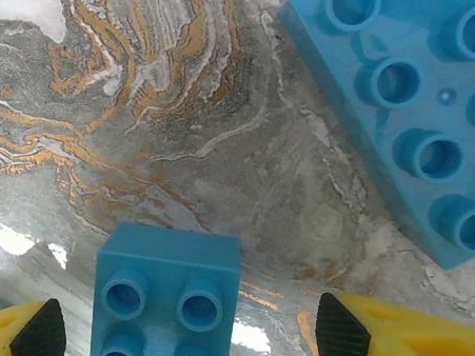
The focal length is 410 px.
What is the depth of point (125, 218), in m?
0.108
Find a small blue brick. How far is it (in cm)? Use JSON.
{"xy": [165, 283], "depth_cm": 8.9}
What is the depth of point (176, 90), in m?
0.100
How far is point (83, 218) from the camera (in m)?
0.109
